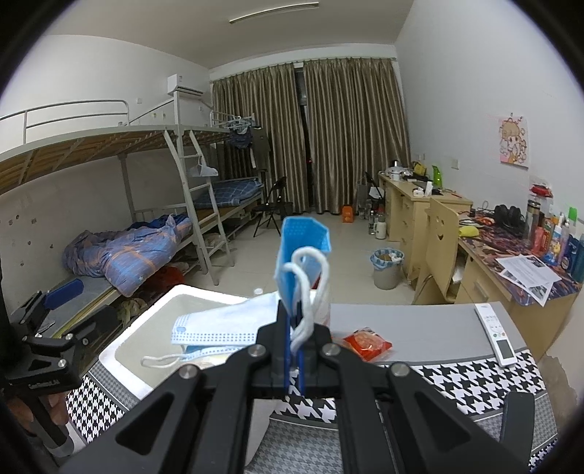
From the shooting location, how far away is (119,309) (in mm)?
1363

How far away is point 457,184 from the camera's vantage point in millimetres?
1610

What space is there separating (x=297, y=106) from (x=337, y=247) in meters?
2.484

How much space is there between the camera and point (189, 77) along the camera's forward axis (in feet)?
8.797

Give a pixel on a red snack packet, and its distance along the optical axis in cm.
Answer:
(367, 343), 35.0 cm

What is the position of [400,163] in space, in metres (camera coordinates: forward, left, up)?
(3.033, -1.675, 1.325)

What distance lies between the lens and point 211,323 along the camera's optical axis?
0.151m

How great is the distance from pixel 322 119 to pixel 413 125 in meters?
1.451

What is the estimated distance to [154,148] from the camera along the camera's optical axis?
2270mm

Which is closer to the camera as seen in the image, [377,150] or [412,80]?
[412,80]

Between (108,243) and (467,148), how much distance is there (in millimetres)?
3112

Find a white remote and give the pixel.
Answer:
(496, 334)

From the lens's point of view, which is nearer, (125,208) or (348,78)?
(125,208)

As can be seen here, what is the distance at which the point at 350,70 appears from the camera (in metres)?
2.702

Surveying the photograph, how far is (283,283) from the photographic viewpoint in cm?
9.8

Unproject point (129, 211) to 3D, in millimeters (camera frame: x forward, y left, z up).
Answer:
(2122, 1957, 446)

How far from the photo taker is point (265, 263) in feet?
7.715

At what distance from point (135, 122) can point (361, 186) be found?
3.306 meters

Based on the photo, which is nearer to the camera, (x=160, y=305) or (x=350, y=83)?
(x=160, y=305)
